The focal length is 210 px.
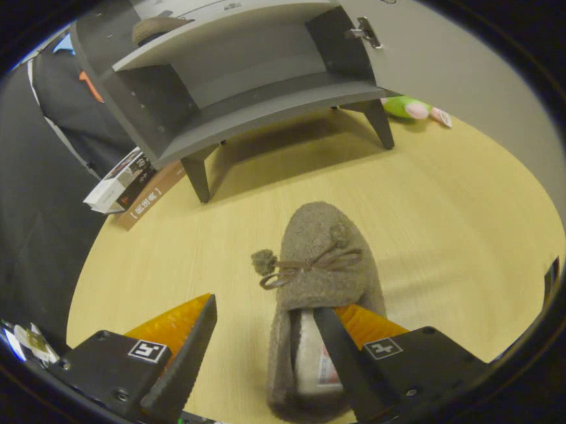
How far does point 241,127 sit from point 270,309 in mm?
241

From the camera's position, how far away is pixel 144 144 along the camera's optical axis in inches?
8.84

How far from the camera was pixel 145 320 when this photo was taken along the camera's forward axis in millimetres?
190

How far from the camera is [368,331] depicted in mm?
87

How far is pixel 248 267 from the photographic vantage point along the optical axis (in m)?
0.226

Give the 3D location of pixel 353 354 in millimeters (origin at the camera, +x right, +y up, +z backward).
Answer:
(36, -76, -70)

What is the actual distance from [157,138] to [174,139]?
42 millimetres

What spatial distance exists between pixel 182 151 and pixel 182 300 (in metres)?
0.220

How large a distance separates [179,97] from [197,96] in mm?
79

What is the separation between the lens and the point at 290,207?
28.0cm

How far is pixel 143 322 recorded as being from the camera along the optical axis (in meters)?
0.188

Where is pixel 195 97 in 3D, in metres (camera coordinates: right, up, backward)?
(-0.206, 0.325, -0.402)

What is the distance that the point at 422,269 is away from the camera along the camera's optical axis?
0.165m

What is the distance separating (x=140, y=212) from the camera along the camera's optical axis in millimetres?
382

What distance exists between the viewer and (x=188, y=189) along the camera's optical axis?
0.400 metres

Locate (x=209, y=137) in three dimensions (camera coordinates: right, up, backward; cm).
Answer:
(-9.1, 11.0, -23.9)
